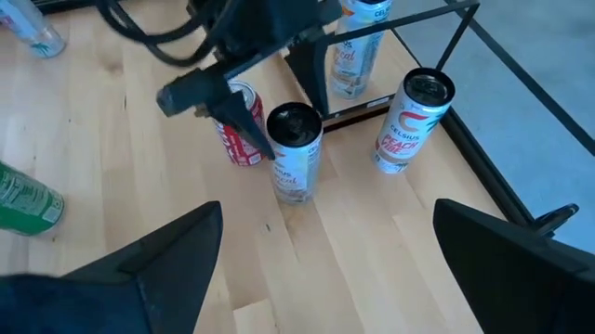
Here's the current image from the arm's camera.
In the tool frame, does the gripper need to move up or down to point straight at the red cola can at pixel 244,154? down
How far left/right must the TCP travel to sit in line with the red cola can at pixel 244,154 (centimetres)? left: 8.2 cm
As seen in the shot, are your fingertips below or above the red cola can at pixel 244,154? below
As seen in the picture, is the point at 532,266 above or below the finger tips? below
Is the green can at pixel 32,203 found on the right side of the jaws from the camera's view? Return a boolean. false
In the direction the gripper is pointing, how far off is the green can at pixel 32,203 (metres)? 0.228 m
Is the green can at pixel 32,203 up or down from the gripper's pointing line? down
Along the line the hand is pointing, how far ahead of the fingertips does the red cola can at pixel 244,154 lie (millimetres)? 297 mm
